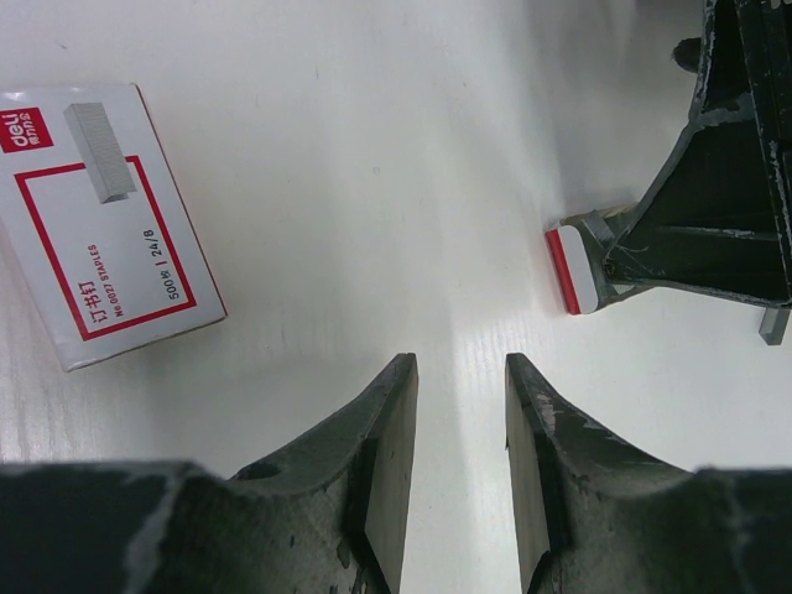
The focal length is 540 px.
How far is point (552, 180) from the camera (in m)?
0.242
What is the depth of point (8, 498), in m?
0.032
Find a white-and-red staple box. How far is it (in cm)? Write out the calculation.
Pixel: (88, 223)
Edges: (41, 86), (142, 346)
Apparent size = sqrt((142 - 41)^2 + (346 - 86)^2) = 279 px
True size ≈ 6.8 cm
Depth = focal length * true size / apparent size = 540 * 6.8 / 279 = 13.2 cm
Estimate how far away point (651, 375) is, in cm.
26.3
